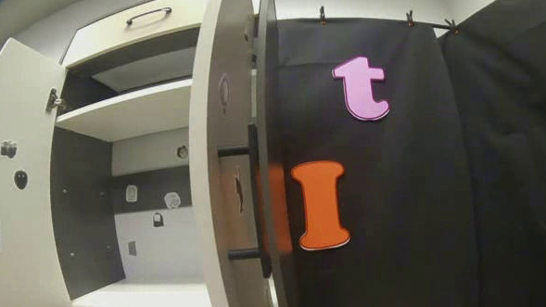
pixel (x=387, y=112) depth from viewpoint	1087 mm.
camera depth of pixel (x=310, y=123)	1087 mm.
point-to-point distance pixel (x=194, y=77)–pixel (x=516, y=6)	1336 mm.
